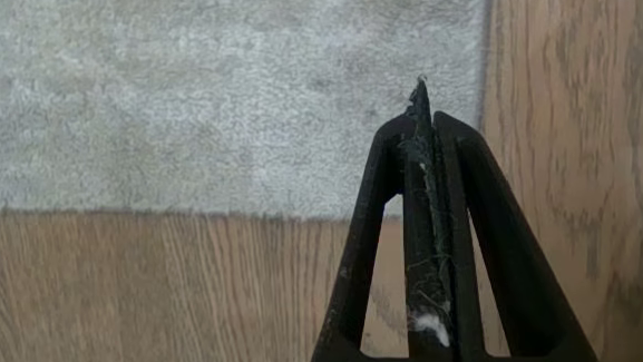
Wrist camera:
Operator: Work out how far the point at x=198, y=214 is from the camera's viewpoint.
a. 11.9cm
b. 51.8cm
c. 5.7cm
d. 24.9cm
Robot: b
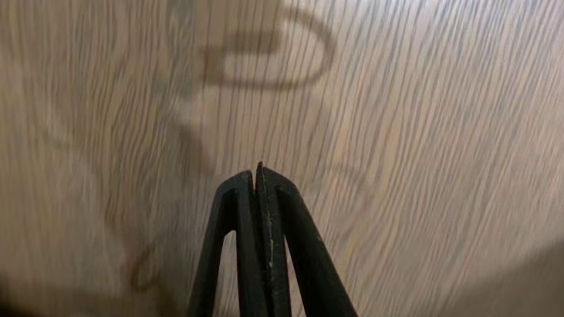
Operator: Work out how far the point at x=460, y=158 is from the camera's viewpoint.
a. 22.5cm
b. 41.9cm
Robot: b
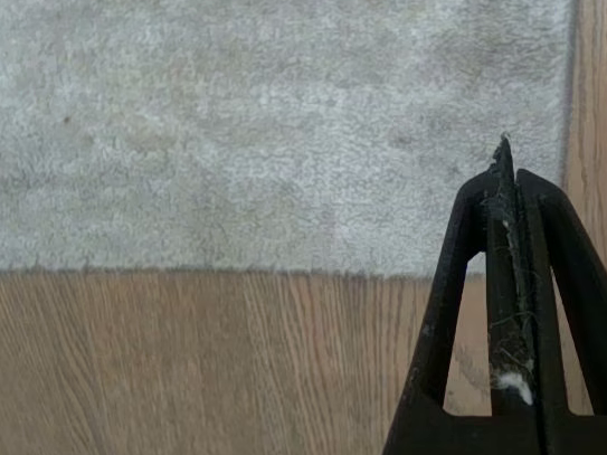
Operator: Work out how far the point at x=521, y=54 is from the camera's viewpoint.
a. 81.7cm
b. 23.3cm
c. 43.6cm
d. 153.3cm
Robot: c
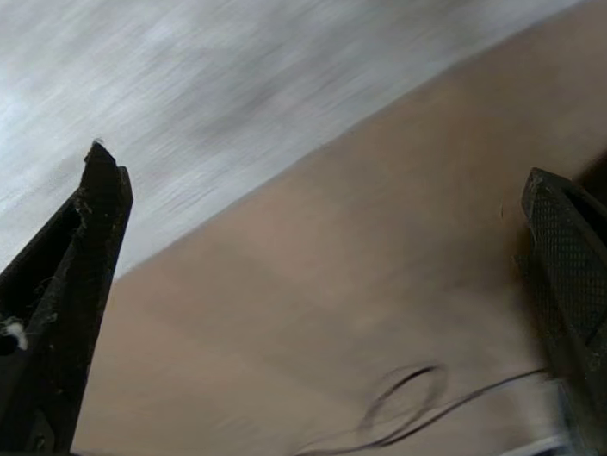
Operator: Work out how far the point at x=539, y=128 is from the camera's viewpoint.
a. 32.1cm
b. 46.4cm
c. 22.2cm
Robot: b
